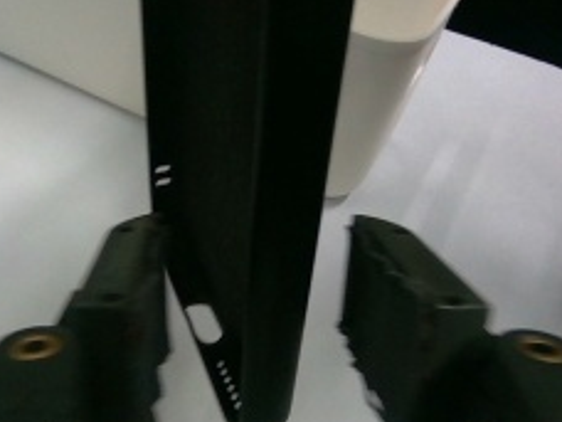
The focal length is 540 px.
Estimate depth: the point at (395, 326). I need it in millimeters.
That's 85 mm.
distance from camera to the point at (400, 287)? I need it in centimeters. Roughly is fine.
Estimated at 8 cm.
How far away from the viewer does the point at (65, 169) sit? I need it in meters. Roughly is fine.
Depth: 0.27 m.
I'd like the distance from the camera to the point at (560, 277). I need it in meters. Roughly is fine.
Approximately 0.28 m.
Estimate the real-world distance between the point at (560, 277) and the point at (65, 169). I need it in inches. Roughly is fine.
10 in
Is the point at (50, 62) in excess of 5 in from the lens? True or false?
true
